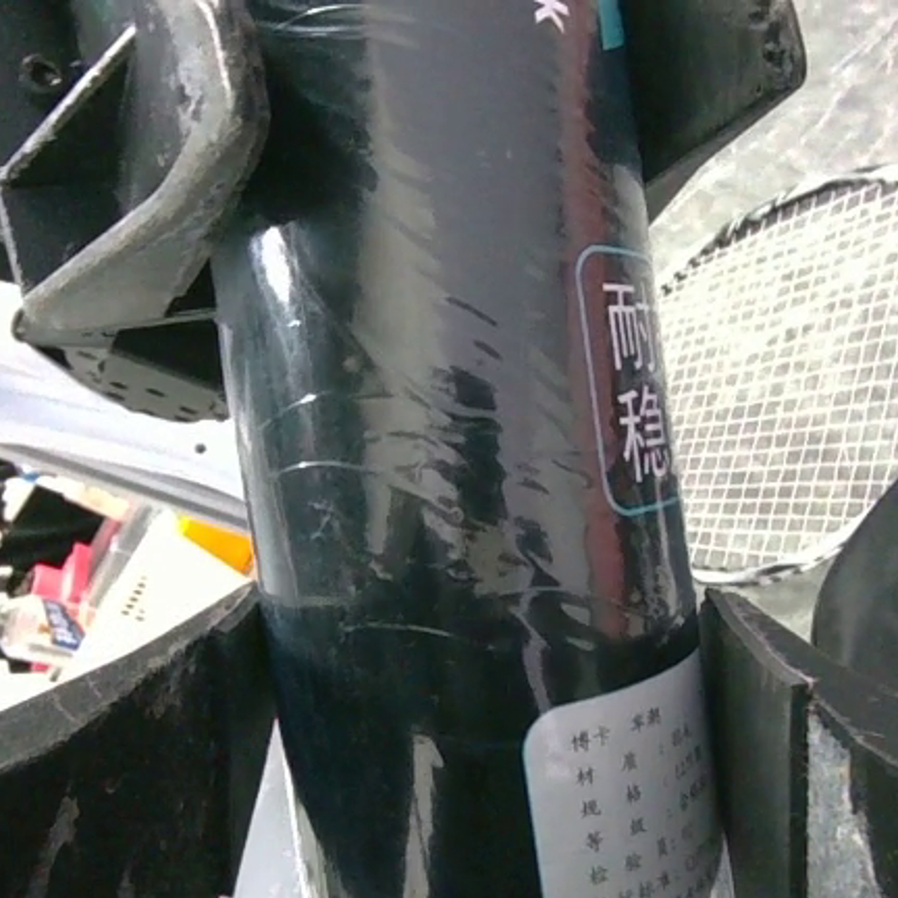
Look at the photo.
### Would the white-framed racket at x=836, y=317 appear on the left or right if this photo were shown mirrored?
left

### Suppose the picture is shown in a mirror. Does the white-framed racket then appear on the right?
no

### A robot ignoring depth compares the image sizes of the white-framed racket and the dark tube. Would it overestimate or underestimate the true size of the dark tube relative to the white-framed racket?
overestimate

